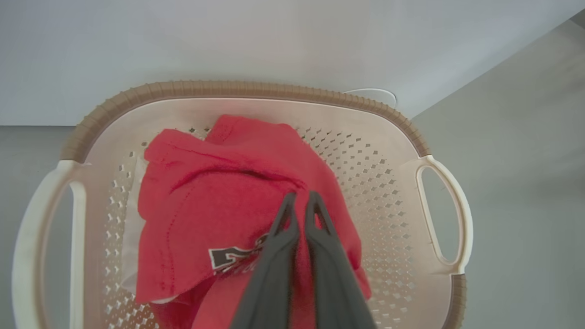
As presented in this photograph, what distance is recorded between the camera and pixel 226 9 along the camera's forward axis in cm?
12.5

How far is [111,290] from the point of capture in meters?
0.18

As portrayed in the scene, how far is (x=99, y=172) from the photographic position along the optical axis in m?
0.17

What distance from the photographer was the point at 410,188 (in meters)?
0.24

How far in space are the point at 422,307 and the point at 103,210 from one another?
28.3 cm

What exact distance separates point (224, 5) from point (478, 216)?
53.2cm

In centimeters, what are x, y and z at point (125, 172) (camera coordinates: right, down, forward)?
(-12.7, 0.6, 18.8)

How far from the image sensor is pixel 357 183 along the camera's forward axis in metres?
0.29

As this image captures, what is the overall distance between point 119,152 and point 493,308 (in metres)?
0.55

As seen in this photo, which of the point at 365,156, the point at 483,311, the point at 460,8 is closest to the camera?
the point at 460,8

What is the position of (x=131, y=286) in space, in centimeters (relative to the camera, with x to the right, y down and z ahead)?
(-12.5, 9.5, 19.0)

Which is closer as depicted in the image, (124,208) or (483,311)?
(124,208)

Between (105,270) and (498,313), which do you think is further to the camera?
(498,313)

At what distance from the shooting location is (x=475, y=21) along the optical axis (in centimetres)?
15.2

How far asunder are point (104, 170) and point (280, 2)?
164 mm

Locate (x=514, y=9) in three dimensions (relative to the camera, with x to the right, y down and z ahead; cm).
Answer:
(14.8, -10.4, 14.5)

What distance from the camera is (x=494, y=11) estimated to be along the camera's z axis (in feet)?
0.48

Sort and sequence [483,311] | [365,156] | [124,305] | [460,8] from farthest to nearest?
[483,311], [365,156], [124,305], [460,8]

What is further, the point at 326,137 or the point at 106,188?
the point at 326,137

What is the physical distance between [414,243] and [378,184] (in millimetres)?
69

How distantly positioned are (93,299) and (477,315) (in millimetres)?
486

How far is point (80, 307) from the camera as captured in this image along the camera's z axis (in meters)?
0.15

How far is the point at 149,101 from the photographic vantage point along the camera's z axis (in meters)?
0.17
